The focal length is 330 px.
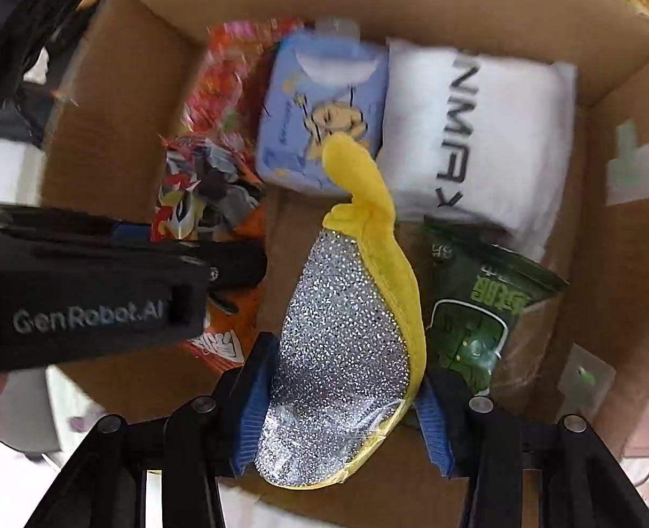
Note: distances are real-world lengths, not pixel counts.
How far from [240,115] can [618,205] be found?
0.753ft

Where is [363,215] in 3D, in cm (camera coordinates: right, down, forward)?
(1.1, -1.3, 9.1)

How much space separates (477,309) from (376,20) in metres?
0.173

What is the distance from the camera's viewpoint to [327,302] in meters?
0.095

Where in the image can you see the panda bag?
(204, 198)

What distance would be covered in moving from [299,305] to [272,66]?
0.156 metres

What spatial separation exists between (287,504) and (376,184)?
0.418 feet

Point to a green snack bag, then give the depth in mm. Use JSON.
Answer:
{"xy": [481, 311], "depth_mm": 143}

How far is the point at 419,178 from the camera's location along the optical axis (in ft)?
0.467

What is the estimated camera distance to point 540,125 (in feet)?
0.406

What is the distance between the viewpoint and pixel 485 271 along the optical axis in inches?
5.76

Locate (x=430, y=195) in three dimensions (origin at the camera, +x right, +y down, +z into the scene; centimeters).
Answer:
(4.8, -3.1, 14.2)

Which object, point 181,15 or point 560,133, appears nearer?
point 560,133

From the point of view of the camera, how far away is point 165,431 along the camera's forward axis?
0.215 feet

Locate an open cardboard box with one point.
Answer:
(626,279)

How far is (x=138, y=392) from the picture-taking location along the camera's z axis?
0.156 metres

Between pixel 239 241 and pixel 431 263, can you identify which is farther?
pixel 431 263

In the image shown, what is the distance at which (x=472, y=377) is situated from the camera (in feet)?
0.476

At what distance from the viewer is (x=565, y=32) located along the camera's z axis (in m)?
0.104

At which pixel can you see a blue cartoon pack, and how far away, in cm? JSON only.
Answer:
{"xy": [321, 107], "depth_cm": 17.9}

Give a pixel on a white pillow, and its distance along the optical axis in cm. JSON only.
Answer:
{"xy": [477, 129], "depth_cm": 12.8}

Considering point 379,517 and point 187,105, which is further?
point 187,105
